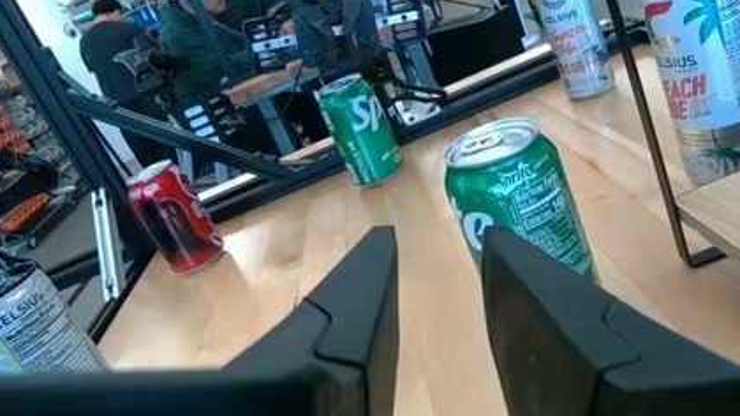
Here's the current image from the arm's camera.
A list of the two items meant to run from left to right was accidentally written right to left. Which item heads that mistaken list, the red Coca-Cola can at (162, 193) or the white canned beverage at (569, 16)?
the white canned beverage
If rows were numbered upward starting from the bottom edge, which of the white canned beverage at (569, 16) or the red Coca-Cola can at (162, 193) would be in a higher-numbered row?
the white canned beverage
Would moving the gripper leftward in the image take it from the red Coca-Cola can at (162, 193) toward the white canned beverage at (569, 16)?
no
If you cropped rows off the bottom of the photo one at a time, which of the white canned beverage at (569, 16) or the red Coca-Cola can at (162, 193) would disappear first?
the red Coca-Cola can
